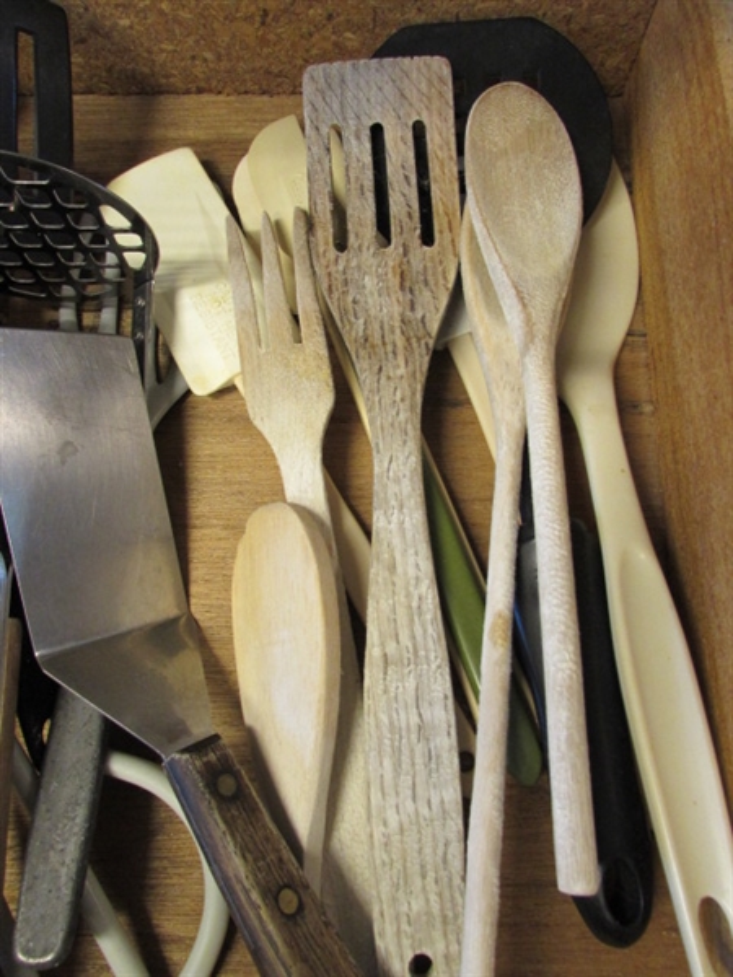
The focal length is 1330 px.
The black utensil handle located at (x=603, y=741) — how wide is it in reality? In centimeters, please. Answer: Just about 2.6 cm.
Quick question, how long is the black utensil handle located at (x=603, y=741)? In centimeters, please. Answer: My estimate is 12.9 cm.
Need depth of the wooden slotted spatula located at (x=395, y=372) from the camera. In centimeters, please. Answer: 45.2 cm from the camera.
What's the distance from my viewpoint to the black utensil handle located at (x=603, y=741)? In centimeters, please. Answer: It's roughly 40.9 cm from the lens.
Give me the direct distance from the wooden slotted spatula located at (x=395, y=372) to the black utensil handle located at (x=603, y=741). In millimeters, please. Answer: The distance is about 140 mm.
